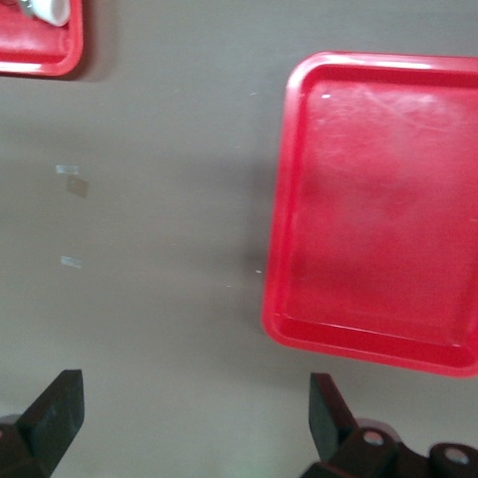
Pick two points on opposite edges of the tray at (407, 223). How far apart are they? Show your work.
Actual size ≈ 33.0 cm
Opposite edges: (392, 363), (424, 56)
Apparent size = √((424 − 392)² + (363 − 56)²) = 309 px
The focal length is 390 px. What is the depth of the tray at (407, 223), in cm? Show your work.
Depth = focal length × actual size ÷ apparent size = 390 × 33.0 ÷ 309 = 41.7 cm
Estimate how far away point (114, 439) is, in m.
0.635
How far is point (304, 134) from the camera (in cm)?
42.1
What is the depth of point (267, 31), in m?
0.401
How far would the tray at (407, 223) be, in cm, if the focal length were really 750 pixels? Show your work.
Depth = focal length × actual size ÷ apparent size = 750 × 33.0 ÷ 309 = 80.1 cm
